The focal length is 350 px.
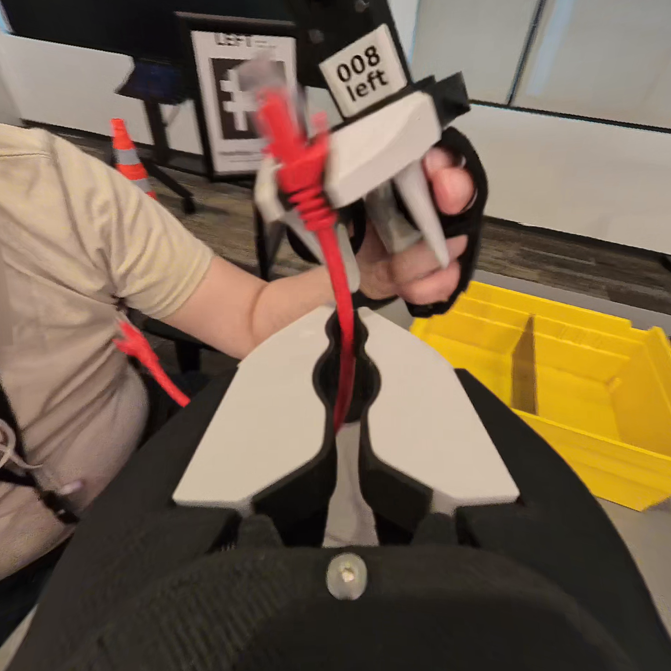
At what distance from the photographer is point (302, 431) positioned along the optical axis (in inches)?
3.09

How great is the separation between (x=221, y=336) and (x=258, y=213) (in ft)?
2.098

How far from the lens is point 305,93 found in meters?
0.811

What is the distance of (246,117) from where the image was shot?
80.4cm

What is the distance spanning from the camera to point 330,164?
0.293ft

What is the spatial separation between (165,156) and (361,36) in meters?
2.007

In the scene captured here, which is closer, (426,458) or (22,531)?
(426,458)

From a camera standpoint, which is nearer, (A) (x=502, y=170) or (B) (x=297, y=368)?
(B) (x=297, y=368)

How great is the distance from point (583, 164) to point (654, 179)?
435mm

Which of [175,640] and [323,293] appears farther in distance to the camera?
[323,293]

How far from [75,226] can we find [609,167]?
2.958m

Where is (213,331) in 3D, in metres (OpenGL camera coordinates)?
(-0.145, 0.005, -0.435)

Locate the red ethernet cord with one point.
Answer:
(332, 255)

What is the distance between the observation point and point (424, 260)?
0.609 ft

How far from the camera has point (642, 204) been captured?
2268 mm

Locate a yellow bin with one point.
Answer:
[615, 423]

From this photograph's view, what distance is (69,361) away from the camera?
38.7 centimetres

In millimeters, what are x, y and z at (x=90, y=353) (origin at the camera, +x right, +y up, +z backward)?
(-269, -20, -405)

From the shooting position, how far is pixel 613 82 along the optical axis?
2.025 metres
